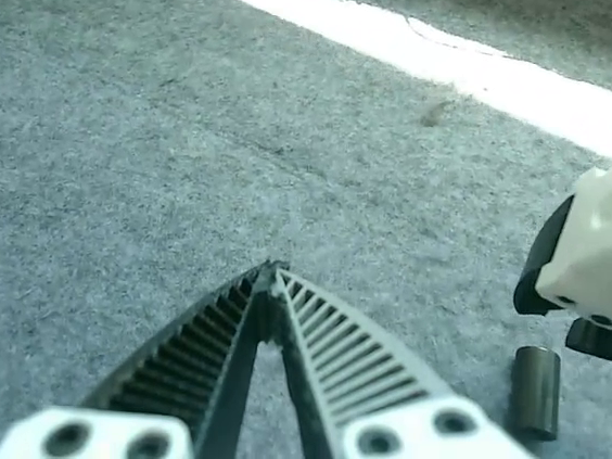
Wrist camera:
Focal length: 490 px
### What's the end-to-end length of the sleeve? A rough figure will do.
Around 0.04 meters, longest side.

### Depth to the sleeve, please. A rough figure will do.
The camera is 0.20 meters from the sleeve.

